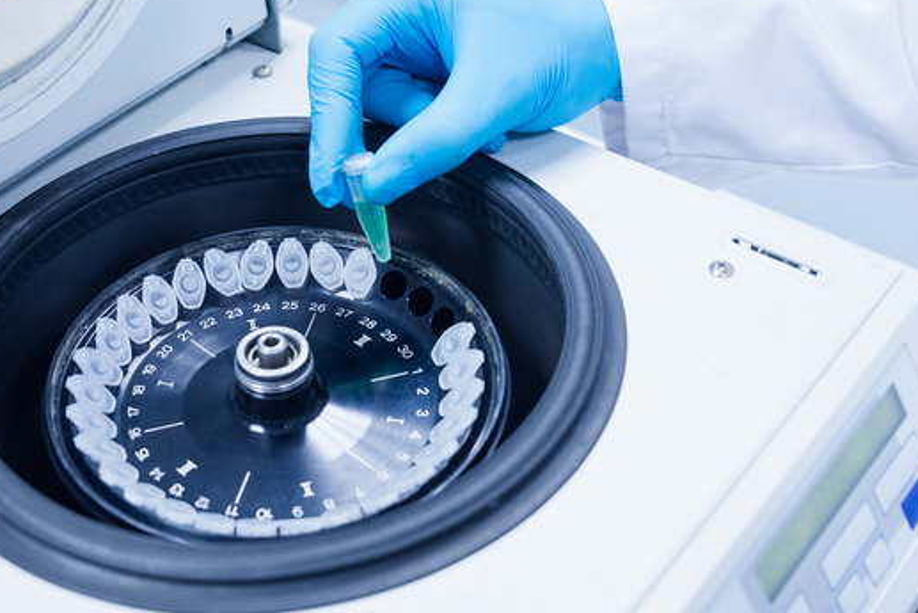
Judging from the image, the numbered rotor dial at pixel column 274, row 386 is about 187 millimetres long.
